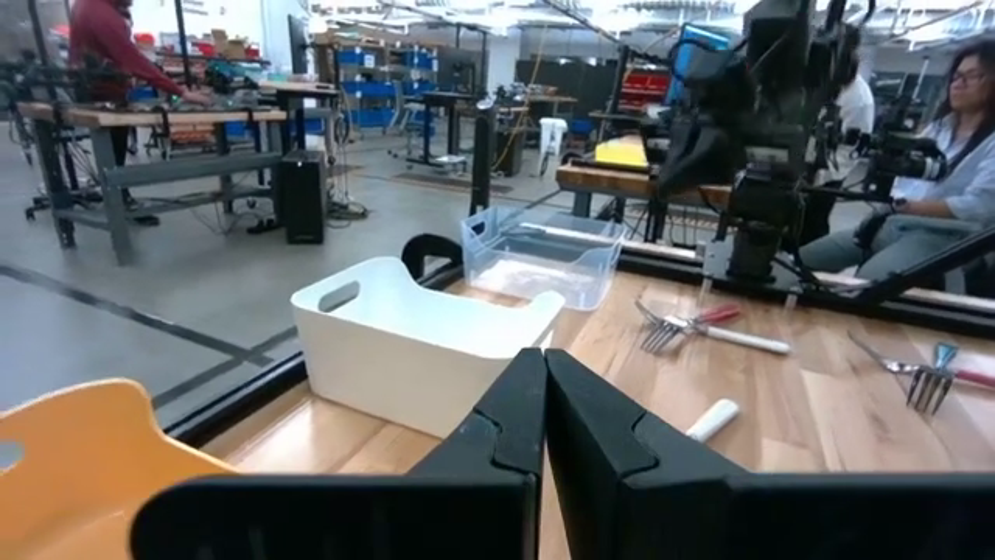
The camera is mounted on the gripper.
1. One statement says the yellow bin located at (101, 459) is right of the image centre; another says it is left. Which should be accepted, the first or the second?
The second
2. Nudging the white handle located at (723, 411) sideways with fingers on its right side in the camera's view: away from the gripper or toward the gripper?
Toward the gripper
